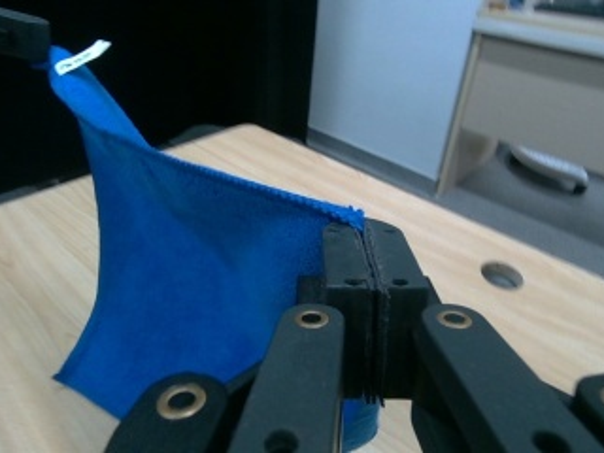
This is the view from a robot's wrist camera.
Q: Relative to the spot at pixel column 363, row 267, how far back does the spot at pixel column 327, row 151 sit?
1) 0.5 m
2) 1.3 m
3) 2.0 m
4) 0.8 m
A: 3
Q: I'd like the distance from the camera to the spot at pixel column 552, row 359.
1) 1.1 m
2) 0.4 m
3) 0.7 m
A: 2
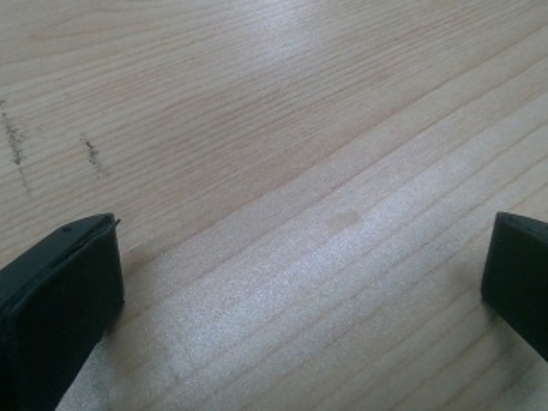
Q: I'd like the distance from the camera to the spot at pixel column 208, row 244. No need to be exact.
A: 0.1 m
